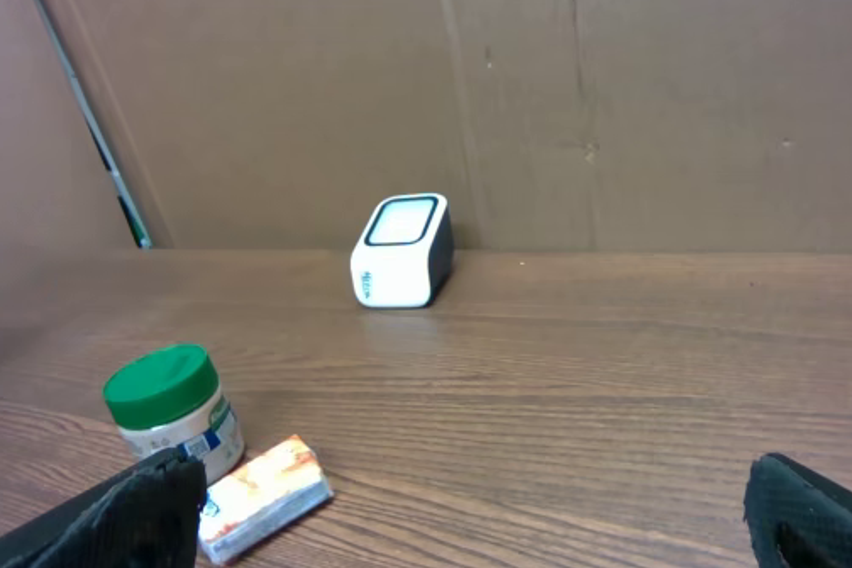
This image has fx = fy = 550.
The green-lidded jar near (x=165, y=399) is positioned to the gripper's left.
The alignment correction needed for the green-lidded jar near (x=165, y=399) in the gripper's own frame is 0.202 m to the left and 0.139 m down.
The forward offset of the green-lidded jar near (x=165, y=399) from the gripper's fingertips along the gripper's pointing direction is 0.205 m.
